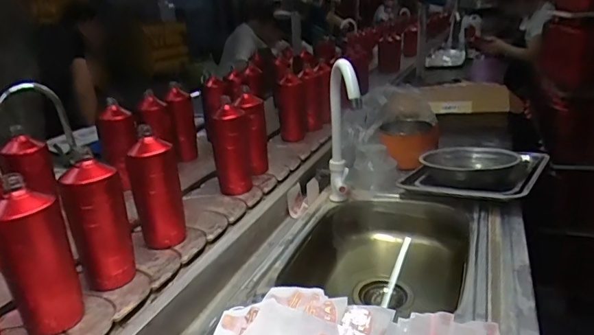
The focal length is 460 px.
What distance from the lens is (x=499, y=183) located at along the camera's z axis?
102.2cm

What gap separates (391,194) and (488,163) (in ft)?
0.98

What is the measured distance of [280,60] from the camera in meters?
2.21

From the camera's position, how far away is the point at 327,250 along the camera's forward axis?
111.3 cm

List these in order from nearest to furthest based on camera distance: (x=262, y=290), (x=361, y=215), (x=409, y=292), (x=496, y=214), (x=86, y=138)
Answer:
1. (x=262, y=290)
2. (x=409, y=292)
3. (x=496, y=214)
4. (x=361, y=215)
5. (x=86, y=138)

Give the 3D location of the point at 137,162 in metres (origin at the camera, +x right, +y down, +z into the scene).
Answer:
(-0.277, -0.009, 0.790)

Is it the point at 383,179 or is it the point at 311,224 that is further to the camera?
the point at 383,179

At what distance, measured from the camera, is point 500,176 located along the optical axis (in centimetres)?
101.2

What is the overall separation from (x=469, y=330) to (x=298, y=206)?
2.018 ft

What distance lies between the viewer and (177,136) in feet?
4.40

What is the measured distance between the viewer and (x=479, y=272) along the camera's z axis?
0.72m

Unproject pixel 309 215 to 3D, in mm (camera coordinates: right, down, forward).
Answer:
(27, 110, 1033)

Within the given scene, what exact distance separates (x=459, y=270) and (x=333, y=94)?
465mm

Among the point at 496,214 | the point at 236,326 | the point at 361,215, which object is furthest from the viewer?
the point at 361,215

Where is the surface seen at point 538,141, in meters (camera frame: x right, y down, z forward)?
(1.058, -0.113, 1.997)

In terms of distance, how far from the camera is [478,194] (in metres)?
0.97

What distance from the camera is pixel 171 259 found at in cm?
80.3

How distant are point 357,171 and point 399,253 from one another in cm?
28.0

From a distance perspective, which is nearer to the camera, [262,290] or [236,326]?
[236,326]

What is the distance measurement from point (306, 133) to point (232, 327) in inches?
42.70

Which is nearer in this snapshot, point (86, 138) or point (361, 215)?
point (361, 215)

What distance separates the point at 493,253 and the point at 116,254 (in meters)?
0.63

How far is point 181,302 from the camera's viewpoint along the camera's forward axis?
698mm
